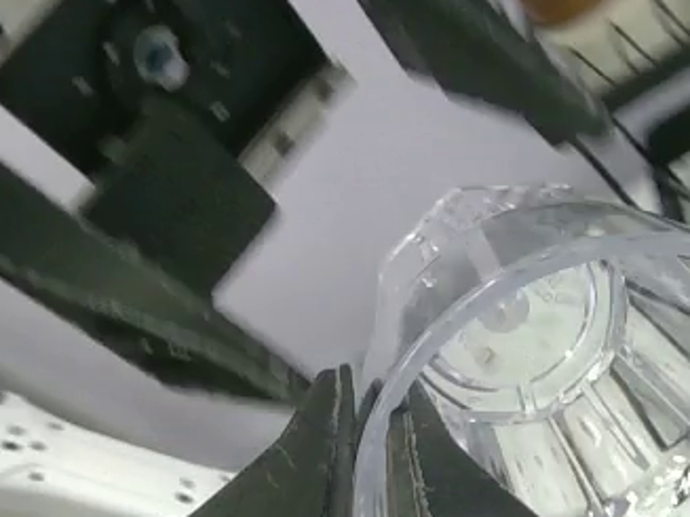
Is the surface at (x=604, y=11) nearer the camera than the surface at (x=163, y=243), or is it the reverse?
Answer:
The surface at (x=163, y=243).
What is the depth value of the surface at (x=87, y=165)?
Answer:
0.217 m.
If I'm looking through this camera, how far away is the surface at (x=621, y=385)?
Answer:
0.176 m.
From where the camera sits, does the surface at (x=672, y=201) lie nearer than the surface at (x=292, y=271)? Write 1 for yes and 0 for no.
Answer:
1
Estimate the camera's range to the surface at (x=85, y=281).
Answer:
0.183 m.
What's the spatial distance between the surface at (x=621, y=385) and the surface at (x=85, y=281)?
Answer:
0.118 m.
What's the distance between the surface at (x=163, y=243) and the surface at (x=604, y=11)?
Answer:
0.293 m.
